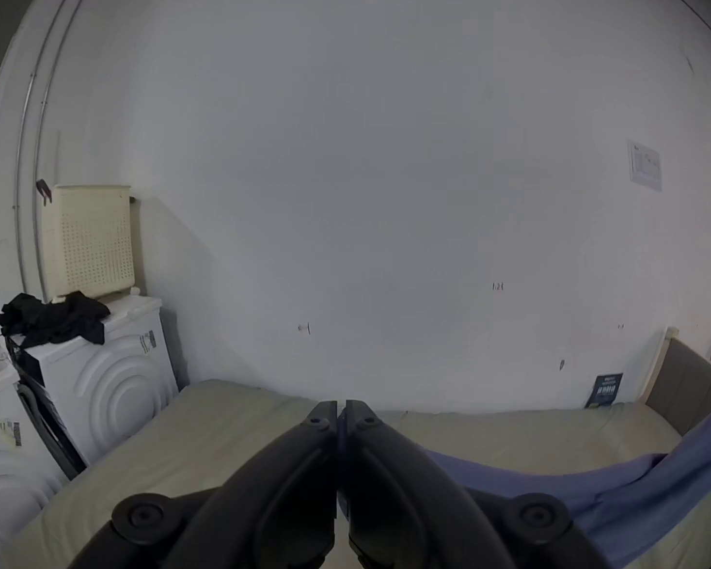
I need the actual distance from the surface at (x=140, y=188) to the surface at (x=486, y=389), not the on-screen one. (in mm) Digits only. 1671
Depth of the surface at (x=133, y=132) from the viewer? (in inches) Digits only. 35.1
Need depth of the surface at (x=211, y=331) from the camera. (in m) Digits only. 1.035
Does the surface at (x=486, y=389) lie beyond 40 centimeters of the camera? yes
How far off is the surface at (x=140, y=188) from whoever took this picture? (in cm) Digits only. 94.6
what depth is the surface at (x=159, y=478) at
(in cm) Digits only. 48.5
